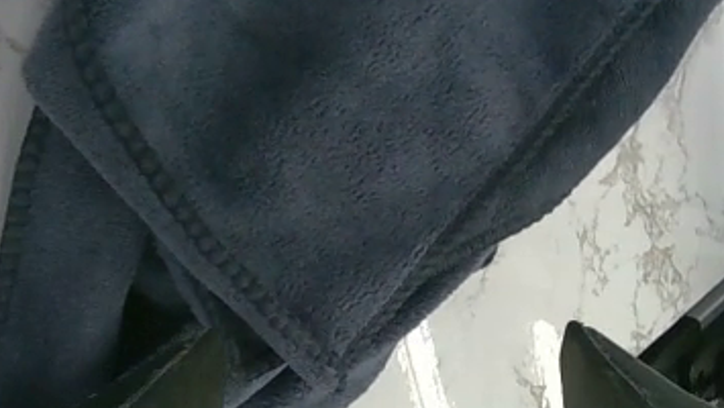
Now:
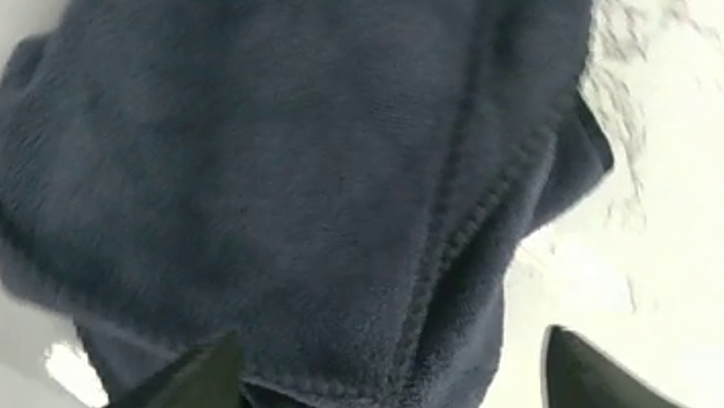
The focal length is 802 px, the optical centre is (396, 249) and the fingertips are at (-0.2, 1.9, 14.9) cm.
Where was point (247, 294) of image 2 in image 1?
[248, 222]
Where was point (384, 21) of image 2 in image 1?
[478, 69]
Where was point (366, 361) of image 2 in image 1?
[330, 335]
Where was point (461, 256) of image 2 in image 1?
[424, 283]
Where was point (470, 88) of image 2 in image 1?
[512, 162]
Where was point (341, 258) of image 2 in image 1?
[343, 235]
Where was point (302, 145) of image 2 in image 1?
[369, 124]
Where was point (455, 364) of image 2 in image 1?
[356, 370]
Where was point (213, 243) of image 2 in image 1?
[246, 159]
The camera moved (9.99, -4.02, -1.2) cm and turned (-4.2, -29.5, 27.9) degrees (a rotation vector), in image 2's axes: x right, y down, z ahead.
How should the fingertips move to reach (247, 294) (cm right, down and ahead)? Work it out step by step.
In image 1: (248, 222)
Lens distortion: small
Corrected for the turn = (248, 222) rotated by (4.2, 29.5, -27.9) degrees = (646, 134)
Parallax in x = 646 − 247 = 399 px
Pixels from centre = 646 − 396 = 250 px
Depth = (focal length × move right − pixels from centre × move ahead) / parallax = (802 × 9.99 − 250 × (-1.2)) / 399 = (8011.98 − (-300)) / 399 = 8311.98 / 399 = 20.8 cm
Right of the camera = (x − centre x) × depth / focal length = (247 − 396) × 20.8 / 802 = -3.9 cm
Down from the camera = (y − centre y) × depth / focal length = (294 − 249) × 20.8 / 802 = 1.2 cm
From the fingertips = (right, down, depth) − fingertips = (-3.9, 1.2, 20.8) − (-0.2, 1.9, 14.9) = (-3.7, -0.7, 5.9) cm
Between the fingers? no
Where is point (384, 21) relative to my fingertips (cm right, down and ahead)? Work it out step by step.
In image 1: (478, 69)
Lens distortion: small
Corrected for the turn = (478, 69) rotated by (4.2, 29.5, -27.9) degrees = (809, -165)
Parallax in x = 809 − 384 = 425 px
Pixels from centre = 809 − 396 = 413 px
Depth = (focal length × move right − pixels from centre × move ahead) / parallax = (802 × 9.99 − 413 × (-1.2)) / 425 = (8011.98 − (-495.6)) / 425 = 8507.58 / 425 = 20.0 cm
Right of the camera = (x − centre x) × depth / focal length = (384 − 396) × 20.0 / 802 = -0.3 cm
Down from the camera = (y − centre y) × depth / focal length = (21 − 249) × 20.0 / 802 = -5.7 cm
From the fingertips = (right, down, depth) − fingertips = (-0.3, -5.7, 20.0) − (-0.2, 1.9, 14.9) = (-0.1, -7.6, 5.1) cm
Between the fingers? no
